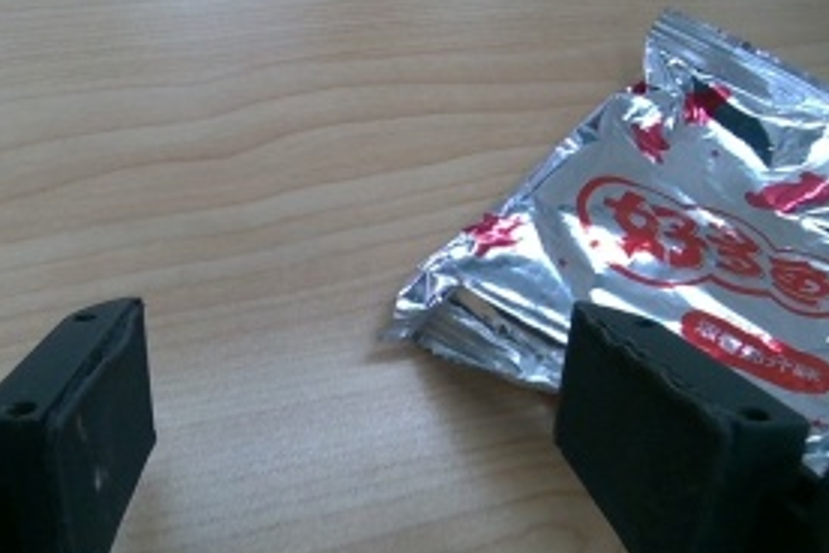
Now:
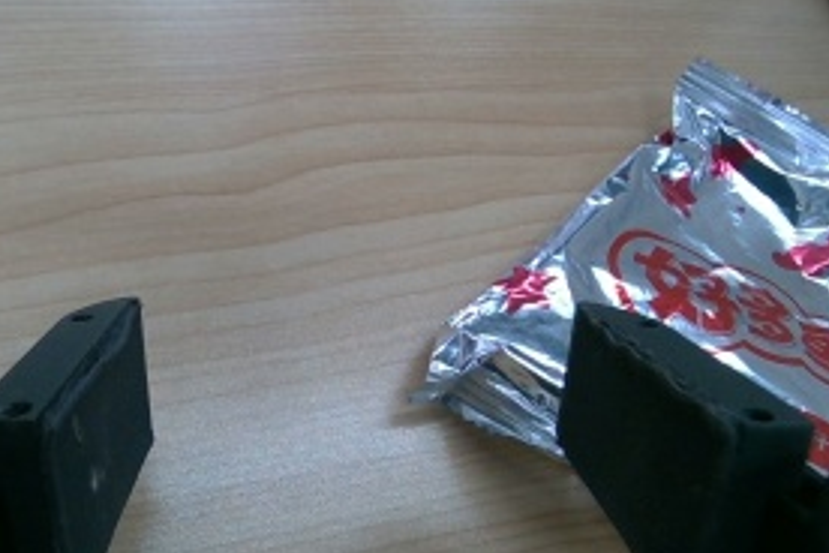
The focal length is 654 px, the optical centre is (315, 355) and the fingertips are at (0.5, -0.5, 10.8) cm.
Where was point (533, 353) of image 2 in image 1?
[498, 289]
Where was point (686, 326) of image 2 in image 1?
[653, 262]
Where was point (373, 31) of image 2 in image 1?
[350, 2]
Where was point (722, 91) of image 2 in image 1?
[693, 40]
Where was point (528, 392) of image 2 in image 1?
[491, 324]
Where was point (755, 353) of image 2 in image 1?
[722, 286]
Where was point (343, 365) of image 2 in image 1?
[320, 309]
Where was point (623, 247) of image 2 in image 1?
[592, 193]
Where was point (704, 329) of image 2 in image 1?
[671, 265]
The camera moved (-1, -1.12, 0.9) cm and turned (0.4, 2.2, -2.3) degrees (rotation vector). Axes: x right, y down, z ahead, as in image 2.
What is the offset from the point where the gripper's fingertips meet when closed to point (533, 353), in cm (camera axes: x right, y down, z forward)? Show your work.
Same point in image 1: (498, 289)
Lens distortion: small
Corrected for the turn = (498, 289) rotated by (-0.4, -2.2, 2.3) degrees = (473, 301)
Parallax in x = 473 - 533 = -60 px
Pixels from centre = 473 - 315 = 158 px
Depth = (focal length * move right - pixels from centre * move ahead) / parallax = (654 * (-1) - 158 * 0.9) / (-60) = (-654 - 142.2) / (-60) = -796.2 / (-60) = 13.3 cm
Right of the camera = (x - centre x) * depth / focal length = (533 - 315) * 13.3 / 654 = 4.4 cm
Down from the camera = (y - centre y) * depth / focal length = (353 - 355) * 13.3 / 654 = 0.0 cm
From the fingertips = (right, down, depth) - fingertips = (4.4, 0.0, 13.3) - (0.5, -0.5, 10.8) = (3.9, 0.5, 2.5) cm
Would the fingertips close on that exact spot? no
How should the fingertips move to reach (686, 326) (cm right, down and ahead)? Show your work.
Same point in image 1: (653, 262)
Lens distortion: small
Corrected for the turn = (653, 262) rotated by (-0.4, -2.2, 2.3) degrees = (625, 281)
Parallax in x = 625 - 686 = -61 px
Pixels from centre = 625 - 315 = 310 px
Depth = (focal length * move right - pixels from centre * move ahead) / parallax = (654 * (-1) - 310 * 0.9) / (-61) = (-654 - 279) / (-61) = -933 / (-61) = 15.3 cm
Right of the camera = (x - centre x) * depth / focal length = (686 - 315) * 15.3 / 654 = 8.7 cm
Down from the camera = (y - centre y) * depth / focal length = (326 - 355) * 15.3 / 654 = -0.7 cm
From the fingertips = (right, down, depth) - fingertips = (8.7, -0.7, 15.3) - (0.5, -0.5, 10.8) = (8.2, -0.2, 4.5) cm
Would the fingertips close on that exact spot? no
